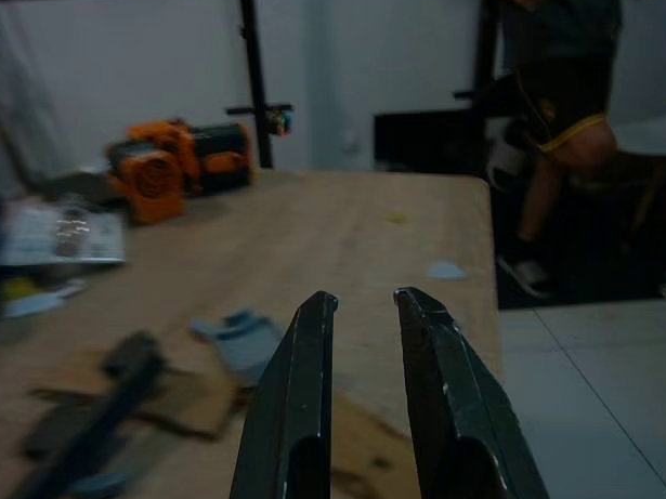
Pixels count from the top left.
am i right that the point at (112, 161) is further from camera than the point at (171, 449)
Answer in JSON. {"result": true}
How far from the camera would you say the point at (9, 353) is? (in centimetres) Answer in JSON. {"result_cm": 32.7}
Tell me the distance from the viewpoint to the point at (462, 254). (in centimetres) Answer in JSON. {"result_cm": 42.3}
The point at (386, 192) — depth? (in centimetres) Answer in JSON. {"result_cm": 56.9}
